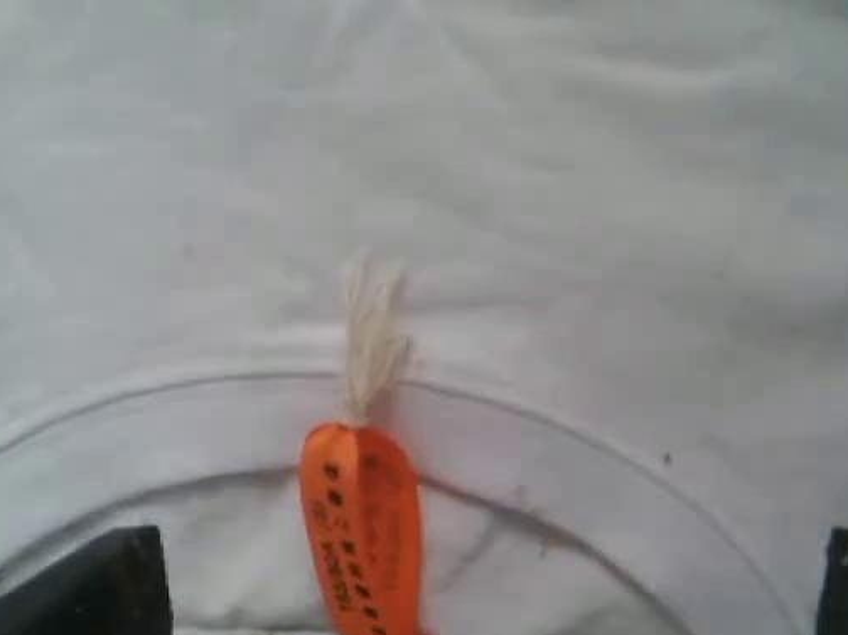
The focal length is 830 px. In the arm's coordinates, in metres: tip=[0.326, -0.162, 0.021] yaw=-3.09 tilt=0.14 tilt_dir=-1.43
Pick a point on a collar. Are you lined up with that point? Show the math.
Collar: pixel (511, 457)
Where the gripper would land: (502, 498)
Offset right in the image ≈ 0.001 m
Offset up in the image ≈ 0.008 m
Image right, in the arm's axes = (cos(yaw), sin(yaw)) = (cos(-3.09), sin(-3.09)) = (-0.999, -0.052)
Image up, in the arm's axes = (-sin(yaw), cos(yaw)) = (0.052, -0.999)
Move = offset right × image right + offset up × image up = 0.001 × (-0.999, -0.052) + 0.008 × (0.052, -0.999) = (-0.001, -0.008) m
Goal = tip + move = (0.326, -0.162) + (-0.001, -0.008) = (0.325, -0.170) m
Distance to move = √((-0.001)² + (-0.008)²) = 0.008 m
Lined up (within 0.02 m)? 0.008 < 0.02, so yes
